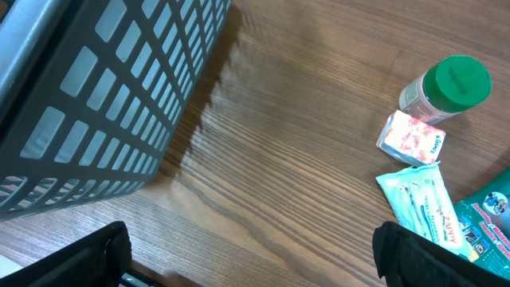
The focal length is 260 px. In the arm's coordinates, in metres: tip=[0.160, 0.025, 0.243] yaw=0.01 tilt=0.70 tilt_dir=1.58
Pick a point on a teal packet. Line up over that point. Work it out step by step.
Teal packet: at (413, 187)
Spot straight below the gripper: (253, 216)
Error right in the picture ~ 0.203 m
Error up in the picture ~ 0.038 m
Picture right, in the arm's axes = (cos(yaw), sin(yaw)) = (cos(0.01), sin(0.01)) = (1.000, 0.010)
Picture up, in the arm's axes = (-sin(yaw), cos(yaw)) = (-0.010, 1.000)
Move = error right * picture right + error up * picture up = 0.203 * (1.000, 0.010) + 0.038 * (-0.010, 1.000) = (0.203, 0.040) m
Goal = tip + move = (0.160, 0.025) + (0.203, 0.040) = (0.363, 0.065) m
Length of the move = sqrt(0.203**2 + 0.040**2) = 0.207 m
Lined up already (within 0.02 m)? 0.207 >= 0.02, so no
